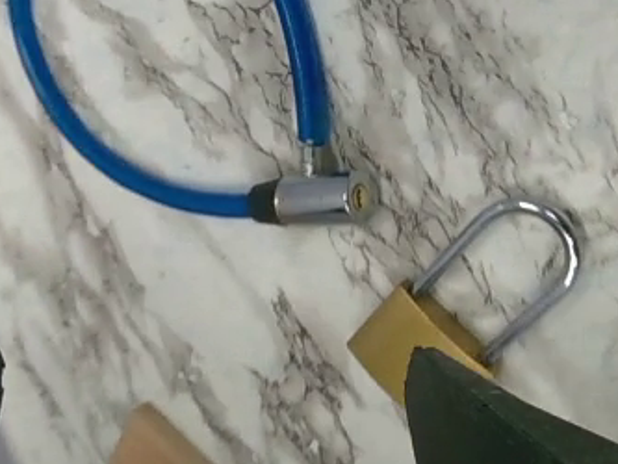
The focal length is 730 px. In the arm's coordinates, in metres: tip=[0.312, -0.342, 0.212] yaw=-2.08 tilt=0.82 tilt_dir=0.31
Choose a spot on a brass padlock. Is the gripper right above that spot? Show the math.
Brass padlock: at (407, 322)
Going straight down, the gripper lands at: (510, 192)
Error right in the picture ≈ -0.035 m
Error up in the picture ≈ -0.062 m
Picture right, in the arm's axes = (cos(yaw), sin(yaw)) = (cos(-2.08), sin(-2.08)) = (-0.487, -0.873)
Picture up, in the arm's axes = (-sin(yaw), cos(yaw)) = (0.873, -0.487)
Move = error right · picture right + error up · picture up = -0.035 · (-0.487, -0.873) + (-0.062) · (0.873, -0.487) = (-0.037, 0.061) m
New position = tip + move = (0.312, -0.342) + (-0.037, 0.061) = (0.275, -0.281) m
Length of the move = √((-0.037)² + 0.061²) = 0.071 m
Lined up (within 0.02 m)? 0.071 ≥ 0.02, so no
